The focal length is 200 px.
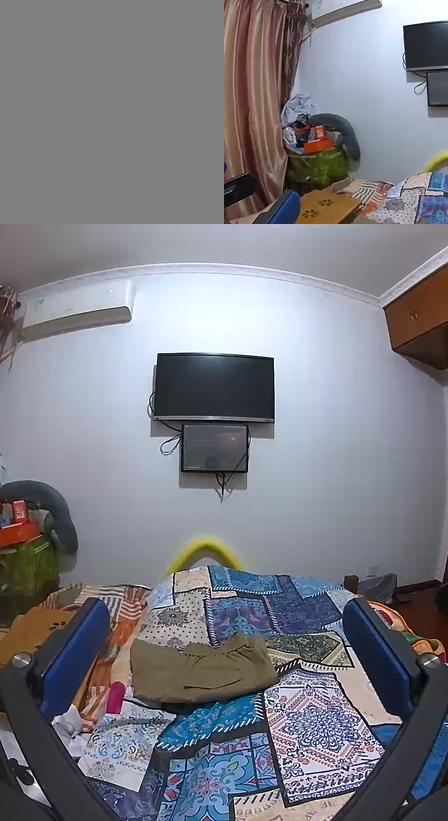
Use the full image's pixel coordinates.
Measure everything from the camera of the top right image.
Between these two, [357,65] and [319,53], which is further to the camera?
[319,53]

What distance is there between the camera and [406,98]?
66.92 inches

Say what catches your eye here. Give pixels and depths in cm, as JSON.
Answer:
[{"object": "tan perforated wooden board", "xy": [320, 215], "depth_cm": 85.6}]

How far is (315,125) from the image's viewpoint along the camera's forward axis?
2044 mm

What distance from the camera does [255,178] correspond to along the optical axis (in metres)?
1.692

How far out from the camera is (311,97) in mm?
2366

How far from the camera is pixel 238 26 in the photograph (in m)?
1.731

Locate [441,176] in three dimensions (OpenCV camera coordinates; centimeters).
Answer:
(53.4, 33.0, 86.5)

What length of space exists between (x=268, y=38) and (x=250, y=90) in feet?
2.152

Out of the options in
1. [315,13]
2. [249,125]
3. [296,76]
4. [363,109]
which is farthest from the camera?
[296,76]

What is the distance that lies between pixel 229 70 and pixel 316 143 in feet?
3.612

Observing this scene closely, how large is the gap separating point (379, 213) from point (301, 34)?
2302 millimetres

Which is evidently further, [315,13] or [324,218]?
[315,13]

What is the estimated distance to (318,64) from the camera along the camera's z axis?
231.4 centimetres

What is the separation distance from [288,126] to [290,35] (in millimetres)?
1103

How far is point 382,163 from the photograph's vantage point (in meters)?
1.848

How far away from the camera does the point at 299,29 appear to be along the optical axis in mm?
2391

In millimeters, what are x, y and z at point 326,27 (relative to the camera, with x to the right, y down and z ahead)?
(-165, -1033, 2270)
